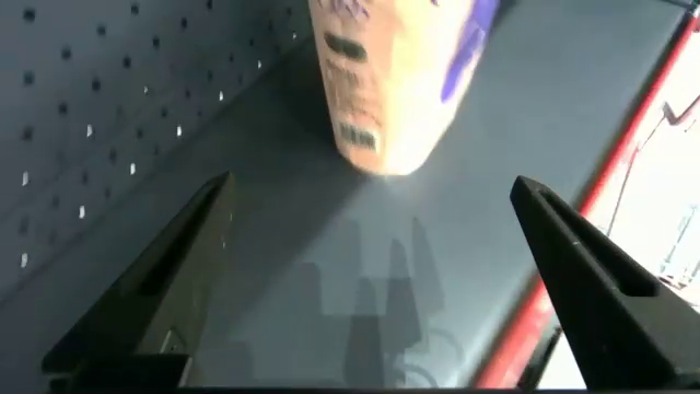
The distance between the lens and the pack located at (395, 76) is 18.5 centimetres.
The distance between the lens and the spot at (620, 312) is 7.5 centimetres.
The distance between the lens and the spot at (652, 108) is 28.8 centimetres.
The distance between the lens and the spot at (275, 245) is 26.7 centimetres.
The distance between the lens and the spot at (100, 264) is 27.9 centimetres.
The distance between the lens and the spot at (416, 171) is 28.1 centimetres.
